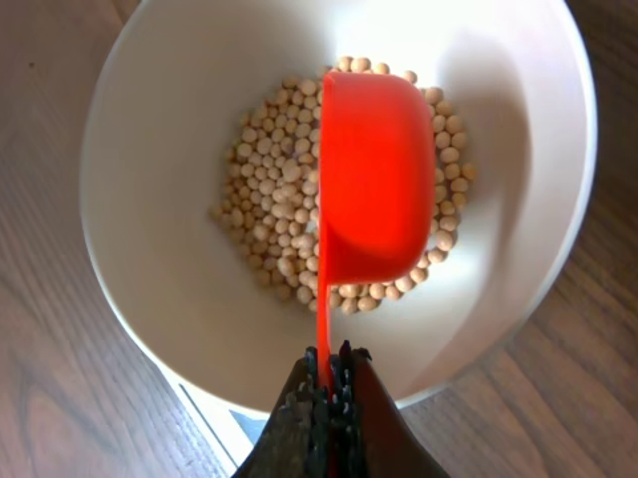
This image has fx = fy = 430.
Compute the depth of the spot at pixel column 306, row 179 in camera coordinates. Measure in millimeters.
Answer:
192
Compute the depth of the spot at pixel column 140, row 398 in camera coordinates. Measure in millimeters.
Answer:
265
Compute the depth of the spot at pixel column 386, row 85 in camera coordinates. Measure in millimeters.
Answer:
111
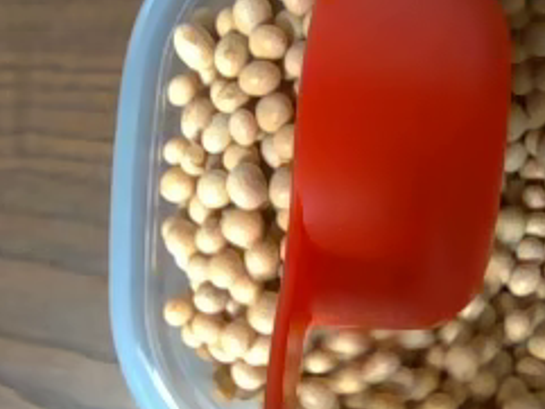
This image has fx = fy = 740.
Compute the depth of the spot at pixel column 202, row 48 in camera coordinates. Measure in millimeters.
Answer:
135
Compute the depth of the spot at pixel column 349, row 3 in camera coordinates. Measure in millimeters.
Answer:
108
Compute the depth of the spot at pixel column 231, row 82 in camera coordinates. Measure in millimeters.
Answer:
140
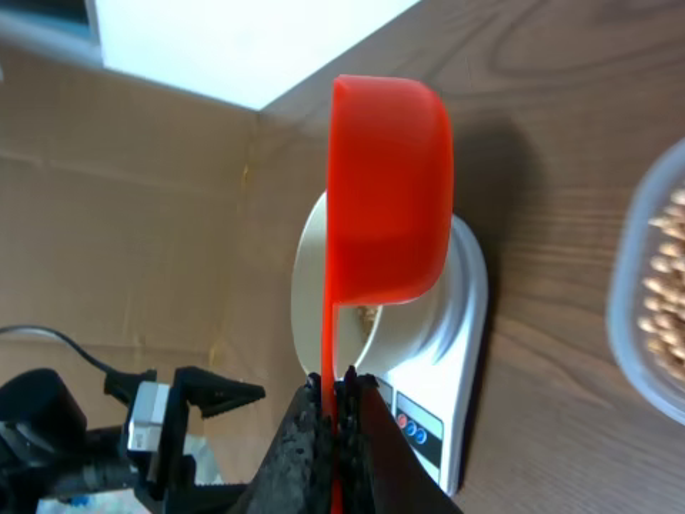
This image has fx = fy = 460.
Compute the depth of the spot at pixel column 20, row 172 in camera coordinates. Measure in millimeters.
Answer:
950
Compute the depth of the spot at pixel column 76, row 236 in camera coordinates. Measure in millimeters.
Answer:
1004
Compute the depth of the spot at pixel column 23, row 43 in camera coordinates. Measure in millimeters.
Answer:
913
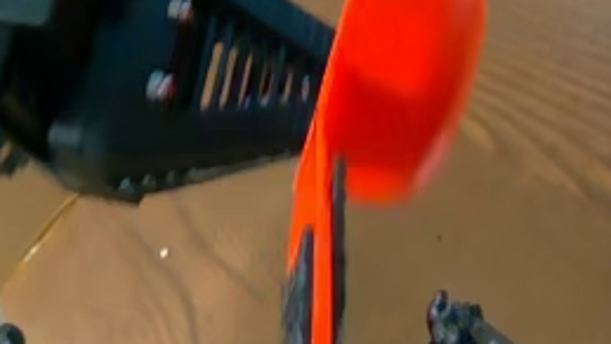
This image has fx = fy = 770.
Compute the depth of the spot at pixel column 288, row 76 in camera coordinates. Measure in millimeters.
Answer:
198
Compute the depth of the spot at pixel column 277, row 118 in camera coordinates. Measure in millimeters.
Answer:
192
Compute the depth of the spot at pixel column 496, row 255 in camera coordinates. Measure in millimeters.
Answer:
463
